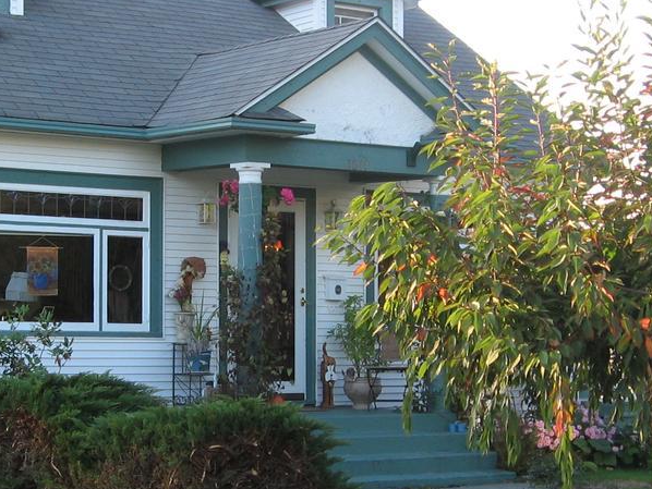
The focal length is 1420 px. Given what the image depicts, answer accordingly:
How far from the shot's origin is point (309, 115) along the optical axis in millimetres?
15515

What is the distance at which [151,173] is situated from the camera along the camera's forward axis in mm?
16074

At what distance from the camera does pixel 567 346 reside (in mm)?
8918

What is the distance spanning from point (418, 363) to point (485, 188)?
126 centimetres

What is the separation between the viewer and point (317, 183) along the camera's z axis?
17.5m

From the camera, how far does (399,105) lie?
16.3 m

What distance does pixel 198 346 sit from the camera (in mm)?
16106

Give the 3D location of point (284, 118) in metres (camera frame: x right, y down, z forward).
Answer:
(-0.44, -1.32, 14.90)

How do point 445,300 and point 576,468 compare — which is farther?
point 576,468

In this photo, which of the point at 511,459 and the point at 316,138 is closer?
the point at 511,459

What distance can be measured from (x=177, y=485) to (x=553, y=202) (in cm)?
403

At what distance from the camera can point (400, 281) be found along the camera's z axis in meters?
9.31

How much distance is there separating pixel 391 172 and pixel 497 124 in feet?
22.6

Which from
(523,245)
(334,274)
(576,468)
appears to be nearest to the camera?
(523,245)

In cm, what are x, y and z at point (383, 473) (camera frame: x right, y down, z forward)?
(60, 242, 1494)

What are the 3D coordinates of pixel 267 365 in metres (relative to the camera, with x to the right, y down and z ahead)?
(-0.62, 1.28, 15.00)

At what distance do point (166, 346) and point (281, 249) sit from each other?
1.74 metres

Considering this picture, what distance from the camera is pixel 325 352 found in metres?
17.4

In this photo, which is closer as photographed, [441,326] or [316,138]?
[441,326]

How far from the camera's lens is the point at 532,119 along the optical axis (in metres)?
9.93

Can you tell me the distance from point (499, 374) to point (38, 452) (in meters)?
4.78

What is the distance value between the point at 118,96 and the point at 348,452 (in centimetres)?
479

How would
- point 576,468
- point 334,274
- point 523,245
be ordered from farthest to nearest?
point 334,274 → point 576,468 → point 523,245
